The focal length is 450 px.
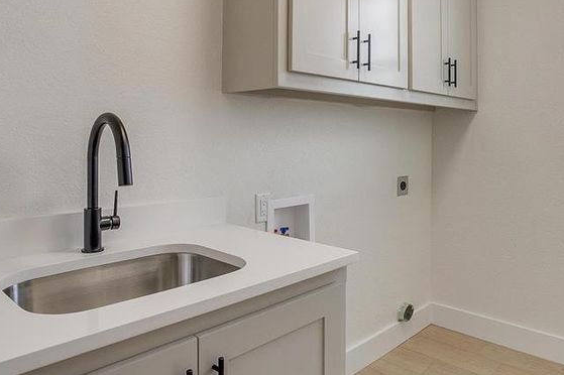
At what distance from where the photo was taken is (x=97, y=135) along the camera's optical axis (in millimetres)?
1223

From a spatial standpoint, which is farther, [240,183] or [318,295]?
[240,183]

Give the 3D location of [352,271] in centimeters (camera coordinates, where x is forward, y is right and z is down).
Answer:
(229, 36, 42)

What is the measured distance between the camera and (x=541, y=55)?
7.55ft

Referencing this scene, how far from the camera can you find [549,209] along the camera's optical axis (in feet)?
7.76

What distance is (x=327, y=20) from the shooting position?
5.13 feet

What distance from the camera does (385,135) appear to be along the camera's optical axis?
2.42 meters

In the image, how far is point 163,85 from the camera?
4.95 ft

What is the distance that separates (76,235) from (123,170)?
32 cm

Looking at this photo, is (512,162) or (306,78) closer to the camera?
(306,78)

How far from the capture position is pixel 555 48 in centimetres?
225

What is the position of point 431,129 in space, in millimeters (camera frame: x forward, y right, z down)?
(2803, 968, -377)

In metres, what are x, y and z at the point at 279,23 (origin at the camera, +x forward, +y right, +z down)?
(1.42, -0.01, -0.54)

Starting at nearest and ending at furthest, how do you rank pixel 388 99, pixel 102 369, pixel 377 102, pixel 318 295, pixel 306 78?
pixel 102 369 < pixel 318 295 < pixel 306 78 < pixel 388 99 < pixel 377 102

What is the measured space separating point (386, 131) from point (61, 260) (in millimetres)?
1752

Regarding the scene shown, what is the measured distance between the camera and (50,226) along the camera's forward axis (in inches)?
51.0

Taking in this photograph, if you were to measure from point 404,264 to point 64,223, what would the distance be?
1.92m

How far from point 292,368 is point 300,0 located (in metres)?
1.13

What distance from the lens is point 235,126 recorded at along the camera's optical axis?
1.72 metres

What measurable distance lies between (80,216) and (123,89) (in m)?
0.41

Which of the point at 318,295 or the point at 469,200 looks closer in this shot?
the point at 318,295

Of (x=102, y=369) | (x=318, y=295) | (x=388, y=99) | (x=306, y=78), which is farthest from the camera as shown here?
(x=388, y=99)

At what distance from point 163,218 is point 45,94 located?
52 centimetres
